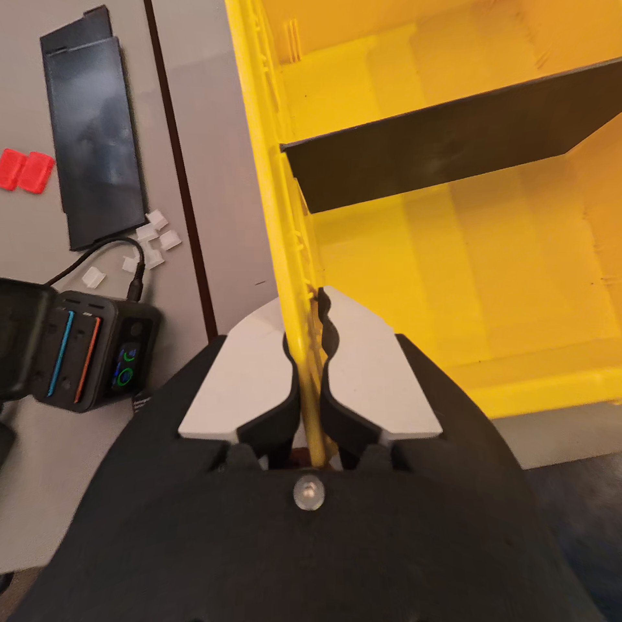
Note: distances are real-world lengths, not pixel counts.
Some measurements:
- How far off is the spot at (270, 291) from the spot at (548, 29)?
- Estimated: 0.253 m.
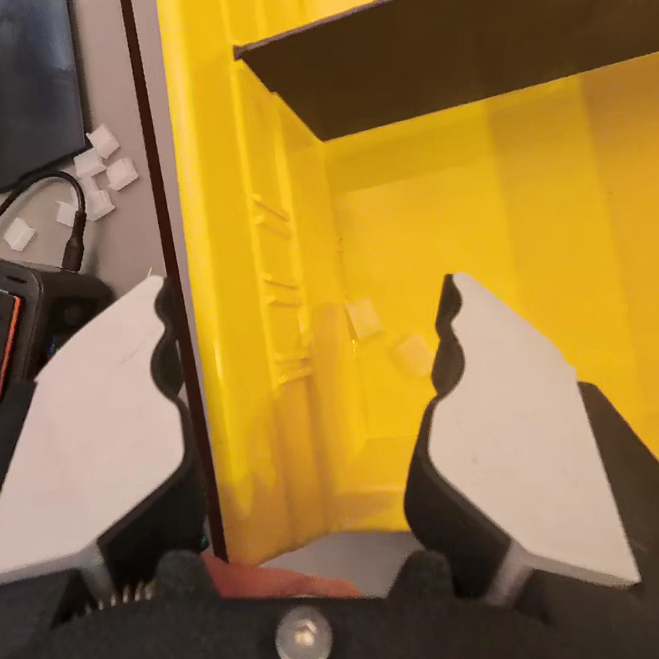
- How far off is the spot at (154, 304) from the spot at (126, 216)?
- Estimated: 0.165 m.
